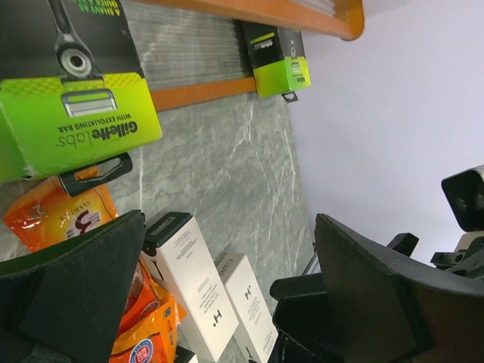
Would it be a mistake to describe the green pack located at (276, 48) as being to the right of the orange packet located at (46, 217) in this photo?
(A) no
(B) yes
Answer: A
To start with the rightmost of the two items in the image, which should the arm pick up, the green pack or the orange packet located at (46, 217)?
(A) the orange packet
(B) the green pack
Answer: B
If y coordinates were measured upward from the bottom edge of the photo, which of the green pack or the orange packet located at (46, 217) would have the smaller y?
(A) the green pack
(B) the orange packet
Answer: B
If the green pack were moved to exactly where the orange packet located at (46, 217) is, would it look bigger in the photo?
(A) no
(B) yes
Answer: B
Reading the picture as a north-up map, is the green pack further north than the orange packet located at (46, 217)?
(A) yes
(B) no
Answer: A
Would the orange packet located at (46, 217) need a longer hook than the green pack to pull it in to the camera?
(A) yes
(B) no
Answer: B
